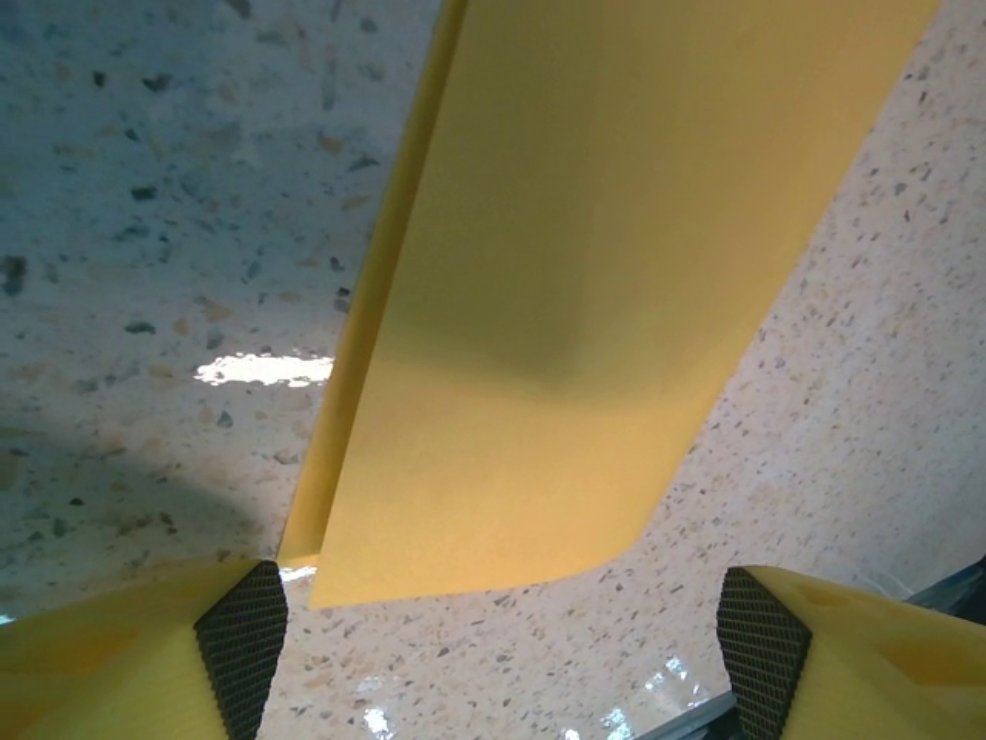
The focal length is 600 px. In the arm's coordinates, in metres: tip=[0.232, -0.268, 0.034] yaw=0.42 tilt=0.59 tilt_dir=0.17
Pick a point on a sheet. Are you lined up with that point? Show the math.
Sheet: at (586, 309)
Going straight down, the gripper lands at: (431, 494)
Offset right in the picture: about 0.032 m
Offset up in the picture: about 0.028 m
Picture right, in the arm's axes = (cos(yaw), sin(yaw)) = (cos(0.42), sin(0.42)) = (0.913, 0.408)
Picture up, in the arm's axes = (-sin(yaw), cos(yaw)) = (-0.408, 0.913)
Move = offset right * picture right + offset up * picture up = 0.032 * (0.913, 0.408) + 0.028 * (-0.408, 0.913) = (0.018, 0.039) m
New position = tip + move = (0.232, -0.268) + (0.018, 0.039) = (0.250, -0.229) m
Distance to move = sqrt(0.018^2 + 0.039^2) = 0.043 m
Lined up (within 0.02 m)? 0.043 >= 0.02, so no
